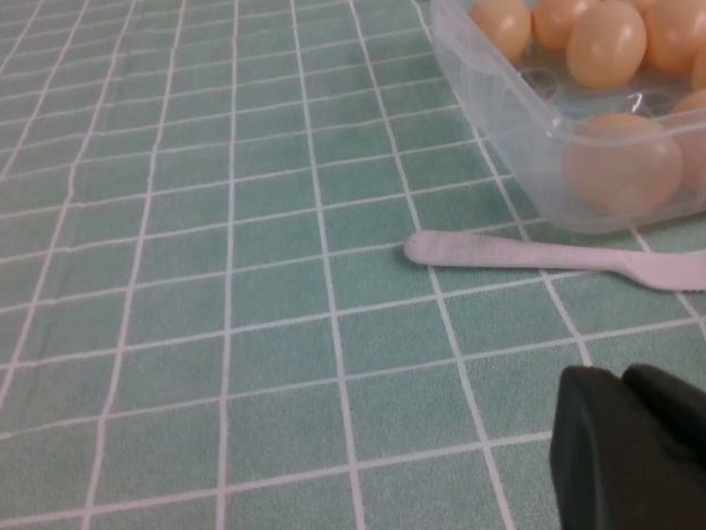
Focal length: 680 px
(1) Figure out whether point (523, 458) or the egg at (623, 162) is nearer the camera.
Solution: That would be point (523, 458).
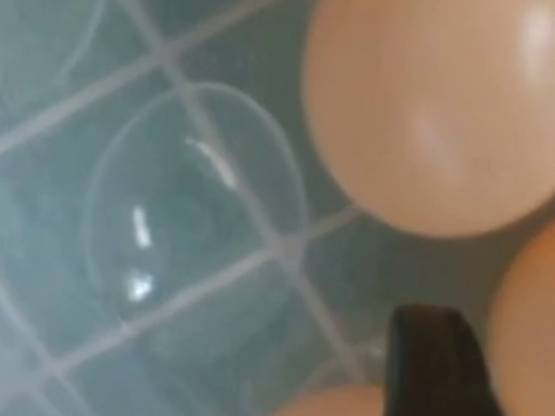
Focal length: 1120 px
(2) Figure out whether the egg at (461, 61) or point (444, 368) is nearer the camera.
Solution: That would be point (444, 368).
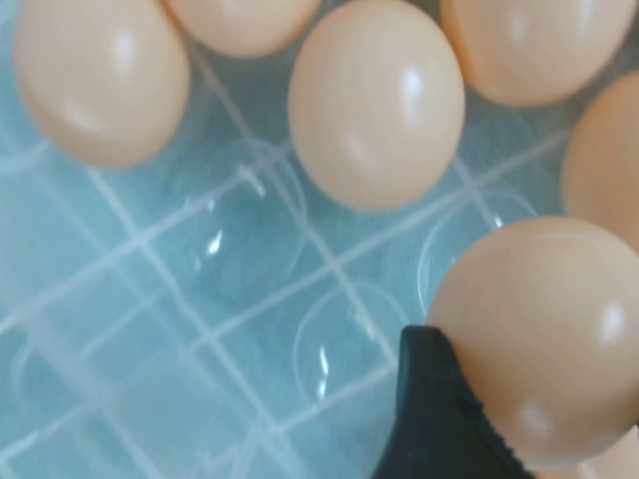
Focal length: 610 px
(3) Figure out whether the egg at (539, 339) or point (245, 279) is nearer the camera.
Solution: That would be the egg at (539, 339).
